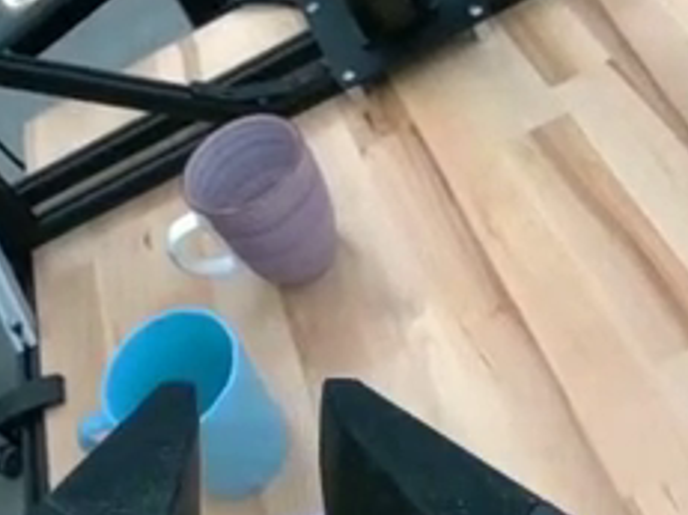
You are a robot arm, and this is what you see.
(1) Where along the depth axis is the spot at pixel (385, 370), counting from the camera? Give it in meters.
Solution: 0.622 m, roughly.
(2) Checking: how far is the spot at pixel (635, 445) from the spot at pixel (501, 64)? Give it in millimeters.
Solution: Somewhere around 327 mm.
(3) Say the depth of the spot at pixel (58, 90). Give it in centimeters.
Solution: Approximately 72.2 cm.
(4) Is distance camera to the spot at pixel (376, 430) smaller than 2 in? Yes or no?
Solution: No.
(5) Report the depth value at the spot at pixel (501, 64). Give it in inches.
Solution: Depth: 29.7 in.
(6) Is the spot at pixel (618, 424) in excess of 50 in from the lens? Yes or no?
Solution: No.
